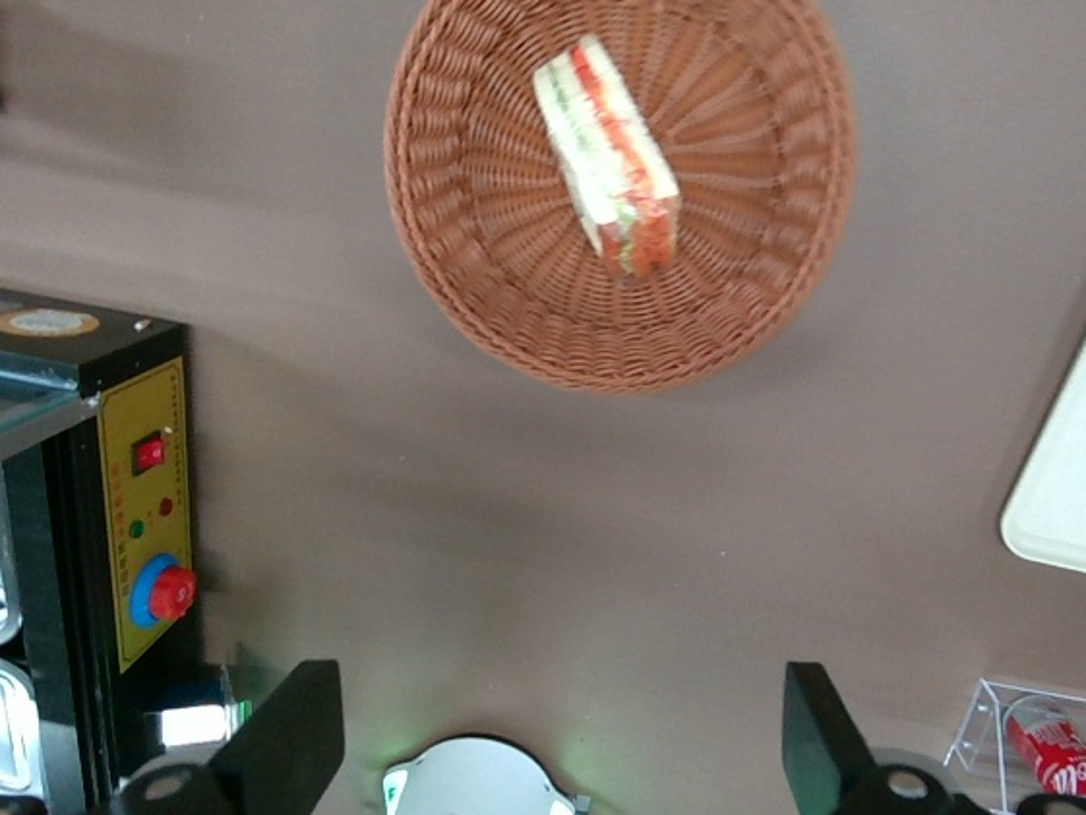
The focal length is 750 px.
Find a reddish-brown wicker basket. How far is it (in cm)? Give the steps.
Pixel: (754, 270)
Endpoints: (386, 174), (852, 174)
Size in pixels = 852 - 386 = 466 px
Physical size ≈ 29.3 cm
Depth = focal length * physical size / size in pixels = 750 * 29.3 / 466 = 47.2 cm
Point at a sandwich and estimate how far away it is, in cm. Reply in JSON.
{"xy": [606, 155], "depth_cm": 41.8}
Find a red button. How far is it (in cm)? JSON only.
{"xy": [150, 453], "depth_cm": 54.9}
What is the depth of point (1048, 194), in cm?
51.0
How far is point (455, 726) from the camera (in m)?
0.712
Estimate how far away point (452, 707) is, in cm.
70.0
